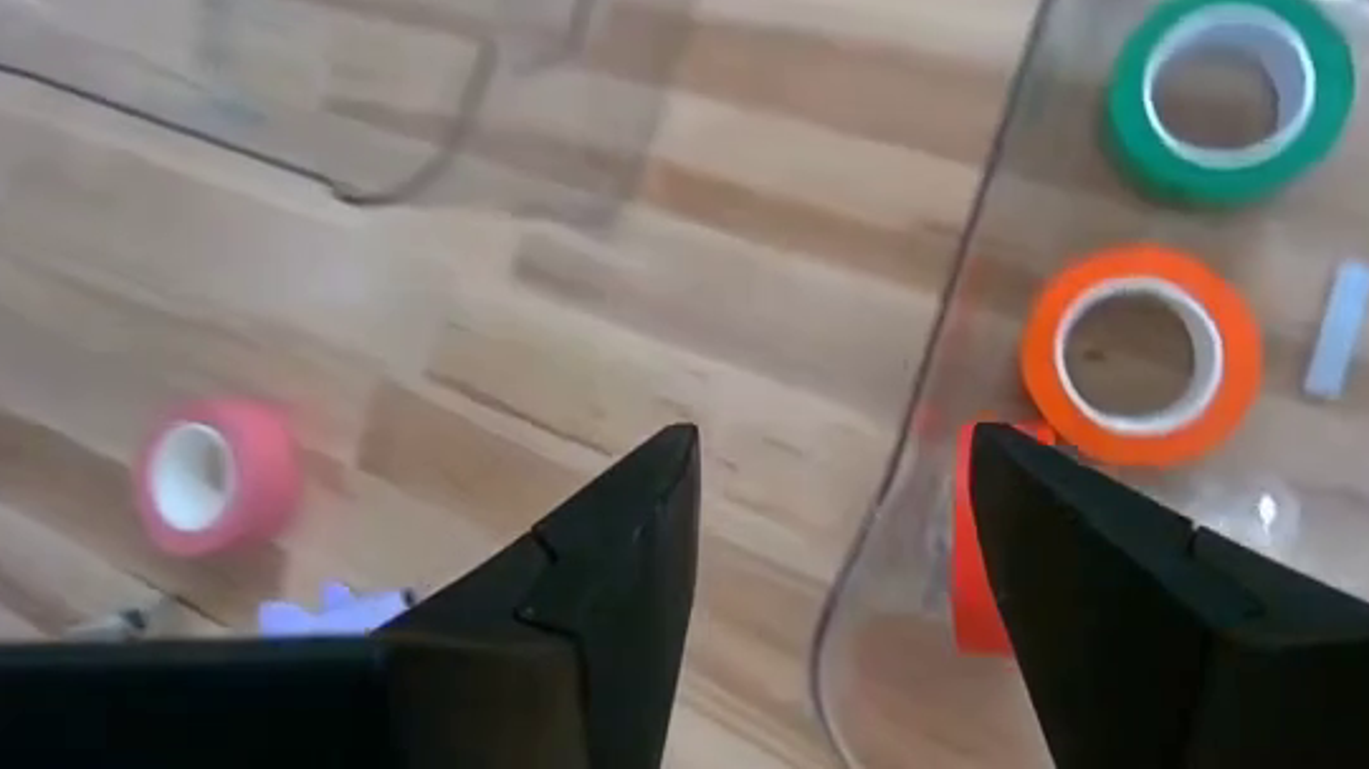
(1) If a flash went off at the camera, which object would its light reach first, the pink tape roll near (216, 469) or the green tape roll near (1251, 18)? Answer in JSON.
Solution: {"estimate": "the green tape roll"}
(2) To protect a centred gripper from the pink tape roll near (216, 469), on which side should a bumper pad go, left or right? Answer in JSON.
Solution: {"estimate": "left"}
(3) Suppose a depth sensor read the pink tape roll near (216, 469) as exactly as far away as the orange tape roll near (1155, 438), and the reading for the orange tape roll near (1155, 438) was accurate. Was the reading for the pink tape roll near (216, 469) too high or too low? Answer in JSON.
Solution: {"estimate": "too low"}
(4) Counting pixel columns from the left edge, does the green tape roll near (1251, 18) come before the middle column? Answer in JSON.
Solution: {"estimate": "no"}
(5) In a pixel editor, which arrow, right or left, would you hold to drag a marker placed on the green tape roll near (1251, 18) over to the pink tape roll near (216, 469)? Answer in JSON.
Solution: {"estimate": "left"}
(6) With y measured downward from the top of the image, whose center has the higher y number, the orange tape roll near (1155, 438) or the green tape roll near (1251, 18)? Answer in JSON.
Solution: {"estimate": "the orange tape roll"}
